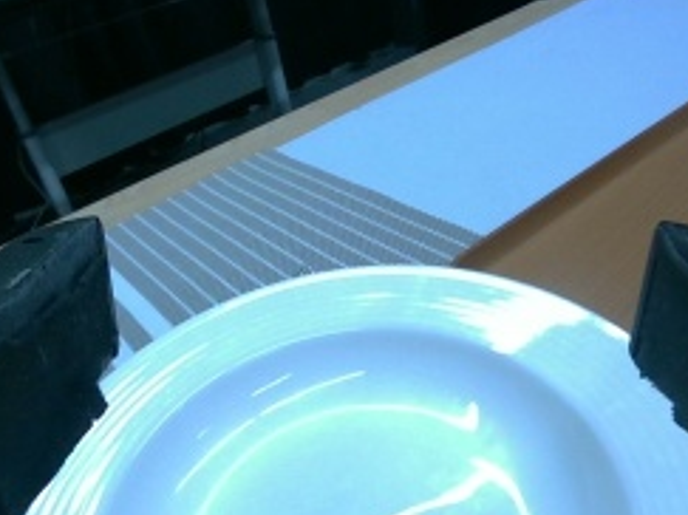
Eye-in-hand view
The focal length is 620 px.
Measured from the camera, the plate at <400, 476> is 20.7 cm away.
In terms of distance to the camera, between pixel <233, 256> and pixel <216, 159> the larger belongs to pixel <216, 159>.
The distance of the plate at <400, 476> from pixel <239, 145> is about 39.9 cm.
